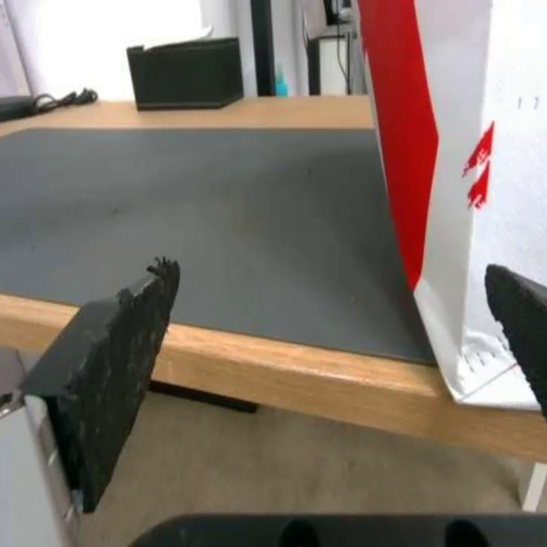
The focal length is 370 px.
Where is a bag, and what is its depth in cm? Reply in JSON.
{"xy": [520, 109], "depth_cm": 17.1}
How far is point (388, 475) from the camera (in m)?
1.053
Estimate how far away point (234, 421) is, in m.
1.235
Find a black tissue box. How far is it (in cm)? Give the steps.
Location: (190, 74)
Edges: (132, 81), (241, 70)
Apparent size = √((241 − 132)² + (81 − 70)²) = 110 px
Actual size ≈ 22.9 cm
Depth = focal length × actual size ÷ apparent size = 370 × 22.9 ÷ 110 = 77.0 cm
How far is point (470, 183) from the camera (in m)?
0.182
